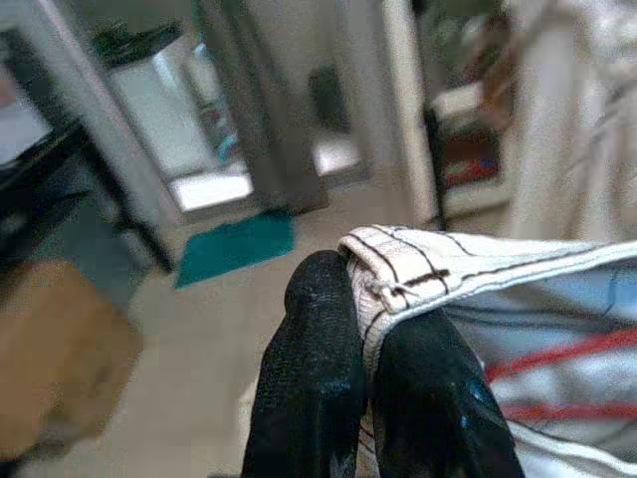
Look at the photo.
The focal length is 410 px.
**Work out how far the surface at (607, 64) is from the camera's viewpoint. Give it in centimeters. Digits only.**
57.8

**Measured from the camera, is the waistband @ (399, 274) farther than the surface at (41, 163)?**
no

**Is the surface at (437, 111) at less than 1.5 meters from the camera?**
yes

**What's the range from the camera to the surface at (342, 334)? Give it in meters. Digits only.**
0.061

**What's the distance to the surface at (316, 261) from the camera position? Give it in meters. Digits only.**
0.082

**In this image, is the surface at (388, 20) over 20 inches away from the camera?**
yes

